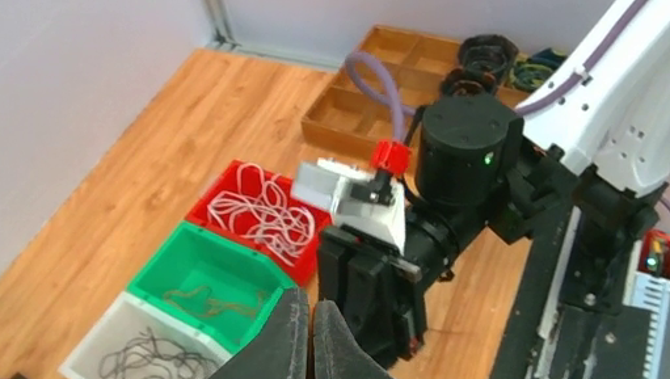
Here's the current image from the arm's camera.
<question>Estimate the distance from the camera to pixel (x=214, y=146). Report lengths in cm. Format: JSON</question>
<answer>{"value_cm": 94.9}</answer>
<question>What's the depth to pixel (x=367, y=5) in cm? Format: JSON</question>
<answer>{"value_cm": 100.8}</answer>
<question>what's the real distance pixel (x=420, y=259) to pixel (x=434, y=117)
Report lengths in cm. Format: JSON</question>
<answer>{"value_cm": 9.7}</answer>
<question>Do you think pixel (x=420, y=259) or pixel (x=639, y=251) is closer to the camera? Format: JSON</question>
<answer>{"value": "pixel (x=420, y=259)"}</answer>
<question>What's the depth of pixel (x=434, y=117) in this frame in cm? Format: JSON</question>
<answer>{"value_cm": 39.3}</answer>
